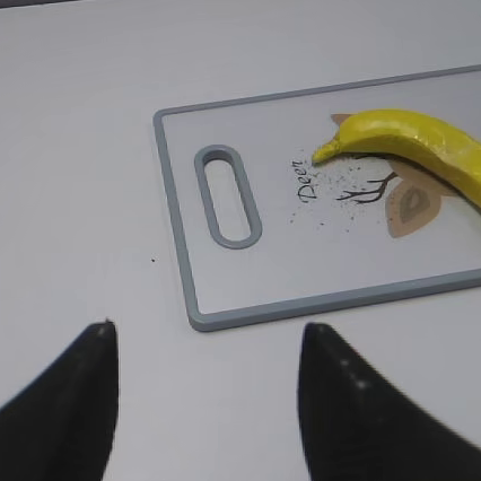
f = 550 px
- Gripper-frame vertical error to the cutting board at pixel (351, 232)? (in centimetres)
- Down by 8.3cm.
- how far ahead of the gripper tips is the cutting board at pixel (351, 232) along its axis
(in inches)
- Approximately 11.2in.
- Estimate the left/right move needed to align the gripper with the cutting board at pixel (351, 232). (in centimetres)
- Right by 11.1cm.
